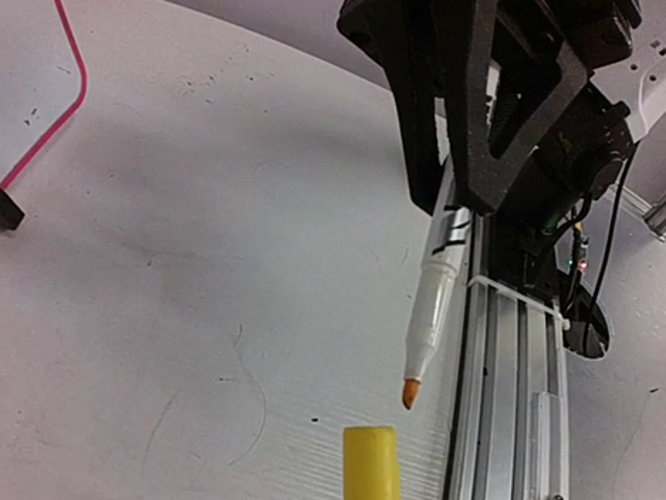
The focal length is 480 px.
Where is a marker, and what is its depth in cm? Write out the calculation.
Pixel: (450, 225)
Edge pixels: (405, 406), (456, 204)
Size in pixels = √((456 - 405)² + (406 - 204)²) = 208 px
Real size ≈ 5.3 cm
Depth = focal length × real size / size in pixels = 480 × 5.3 / 208 = 12.2 cm
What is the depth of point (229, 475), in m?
0.234
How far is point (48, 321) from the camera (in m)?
0.233
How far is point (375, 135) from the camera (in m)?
0.462
